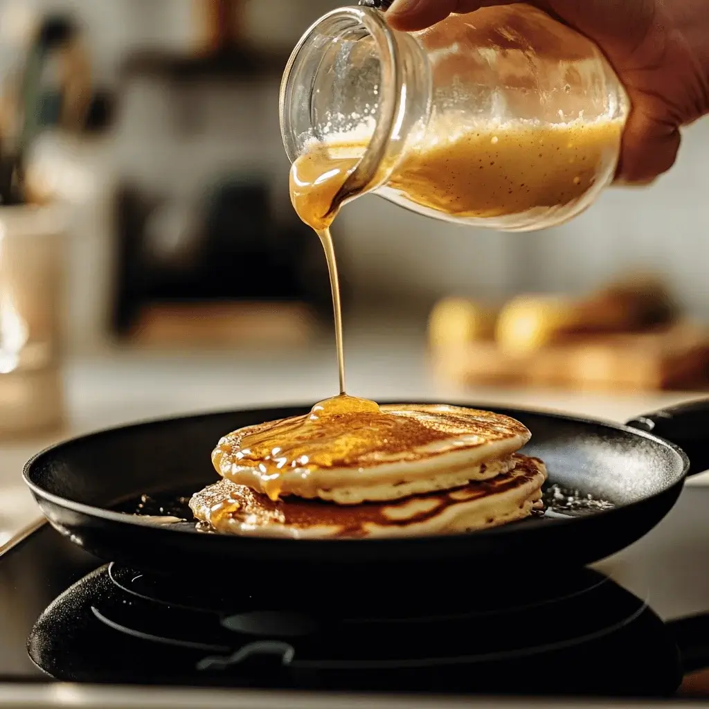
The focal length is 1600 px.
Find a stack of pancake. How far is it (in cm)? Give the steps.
Pixel: (372, 474)
Edge pixels: (193, 497), (541, 463)
Size in pixels = sqrt((541 - 193)**2 + (497 - 463)**2) = 350 px
Real size ~ 12.7 cm
Depth = focal length * real size / size in pixels = 1600 * 12.7 / 350 = 58.1 cm
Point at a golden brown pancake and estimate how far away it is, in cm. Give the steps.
Pixel: (377, 517)
Edge pixels: (198, 517), (538, 500)
Size in pixels = sqrt((538 - 198)**2 + (517 - 500)**2) = 340 px
Real size ~ 12.2 cm
Depth = focal length * real size / size in pixels = 1600 * 12.2 / 340 = 57.4 cm
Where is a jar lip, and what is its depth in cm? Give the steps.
Pixel: (386, 92)
Edge pixels: (349, 7), (356, 193)
Size in pixels = sqrt((356 - 349)**2 + (193 - 7)**2) = 186 px
Real size ~ 6.7 cm
Depth = focal length * real size / size in pixels = 1600 * 6.7 / 186 = 57.6 cm
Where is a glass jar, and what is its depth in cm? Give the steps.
Pixel: (459, 114)
Edge pixels: (283, 86), (620, 140)
Size in pixels = sqrt((620 - 283)**2 + (140 - 86)**2) = 341 px
Real size ~ 13.5 cm
Depth = focal length * real size / size in pixels = 1600 * 13.5 / 341 = 63.3 cm
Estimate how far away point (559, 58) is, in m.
0.641
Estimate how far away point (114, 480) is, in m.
0.675
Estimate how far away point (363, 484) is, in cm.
56.5
